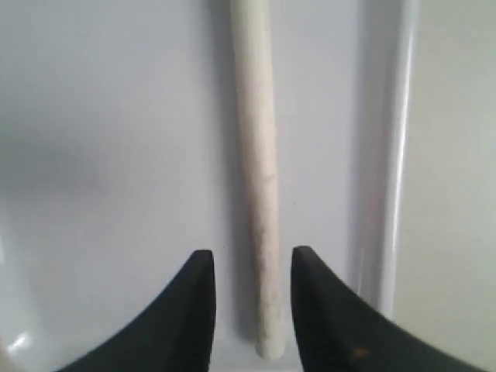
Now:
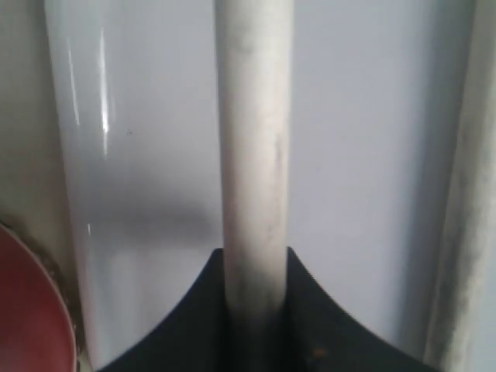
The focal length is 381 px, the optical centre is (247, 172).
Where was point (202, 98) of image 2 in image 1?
[68, 122]
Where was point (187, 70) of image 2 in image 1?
[52, 100]
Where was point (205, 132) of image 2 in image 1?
[74, 149]
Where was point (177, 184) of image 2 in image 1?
[55, 192]
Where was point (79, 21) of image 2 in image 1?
out of view
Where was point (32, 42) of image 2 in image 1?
out of view
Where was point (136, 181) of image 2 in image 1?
[20, 192]
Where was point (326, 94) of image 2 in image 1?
[166, 115]
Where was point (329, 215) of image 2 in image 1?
[182, 208]
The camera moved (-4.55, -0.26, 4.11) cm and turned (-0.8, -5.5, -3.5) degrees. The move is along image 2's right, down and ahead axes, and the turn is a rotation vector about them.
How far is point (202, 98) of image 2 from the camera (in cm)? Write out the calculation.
In image 1: (68, 122)
Lens distortion: small
Corrected for the turn = (68, 122) rotated by (0.8, 5.5, 3.5) degrees = (114, 109)
Parallax in x = 114 − 202 = -88 px
Pixels from centre = 114 − 247 = -133 px
Depth = (focal length × move right − pixels from centre × move ahead) / parallax = (381 × (-4.55) − (-133) × 4.11) / (-88) = (-1733.55 − (-546.63)) / (-88) = -1186.92 / (-88) = 13.5 cm
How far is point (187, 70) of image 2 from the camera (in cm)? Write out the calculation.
In image 1: (52, 100)
Lens distortion: small
Corrected for the turn = (52, 100) rotated by (0.8, 5.5, 3.5) degrees = (100, 87)
Parallax in x = 100 − 187 = -87 px
Pixels from centre = 100 − 247 = -147 px
Depth = (focal length × move right − pixels from centre × move ahead) / parallax = (381 × (-4.55) − (-147) × 4.11) / (-87) = (-1733.55 − (-604.17)) / (-87) = -1129.38 / (-87) = 13.0 cm
